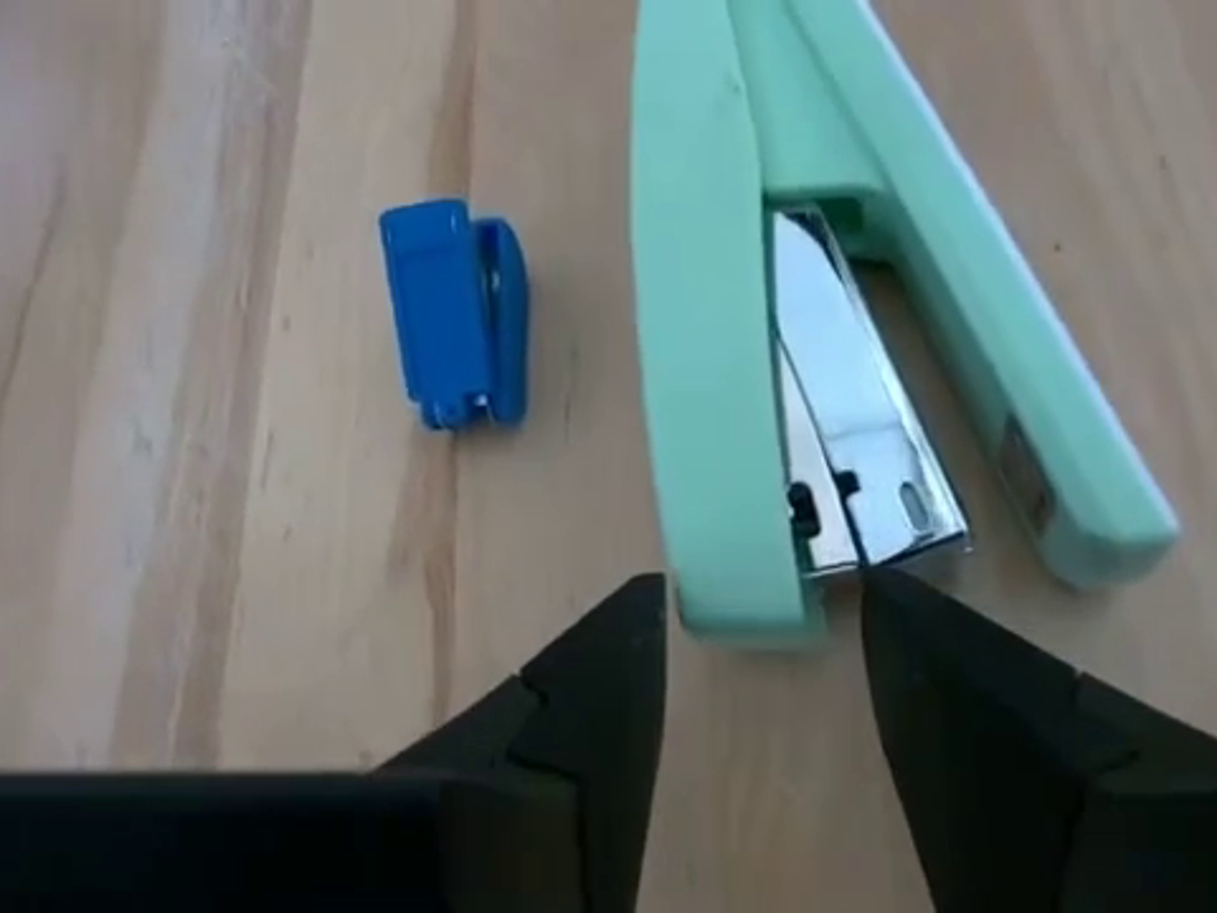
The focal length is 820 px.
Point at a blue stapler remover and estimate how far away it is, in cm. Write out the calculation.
Position in the image: (457, 315)
Edge pixels: (444, 197), (478, 421)
Size in pixels = √((478 − 444)² + (421 − 197)²) = 227 px
True size ≈ 3.9 cm
Distance = focal length × true size ÷ size in pixels = 820 × 3.9 ÷ 227 = 14.1 cm
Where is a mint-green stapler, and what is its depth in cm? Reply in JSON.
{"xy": [845, 305], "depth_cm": 11.6}
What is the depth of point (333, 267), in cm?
18.1
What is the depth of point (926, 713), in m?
0.084
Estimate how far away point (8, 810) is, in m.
0.034
